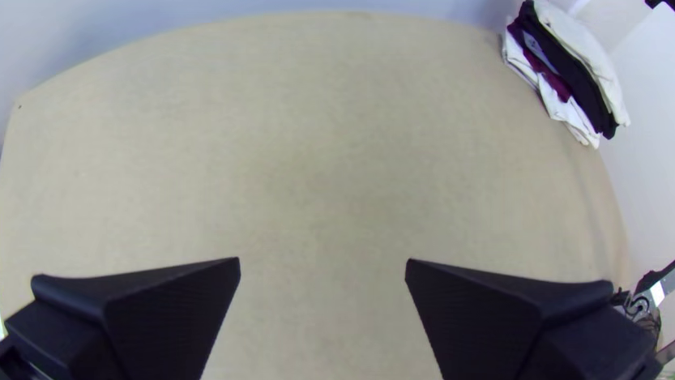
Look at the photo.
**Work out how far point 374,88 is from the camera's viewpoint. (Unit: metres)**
It's about 0.333 m away.

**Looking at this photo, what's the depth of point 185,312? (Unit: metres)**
Roughly 0.064 m.

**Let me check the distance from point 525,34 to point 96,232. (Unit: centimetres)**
I get 72.6 cm.

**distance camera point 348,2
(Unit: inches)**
About 17.7 in from the camera.

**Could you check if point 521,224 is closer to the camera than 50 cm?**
Yes.

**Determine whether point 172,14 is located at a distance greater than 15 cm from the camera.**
Yes.

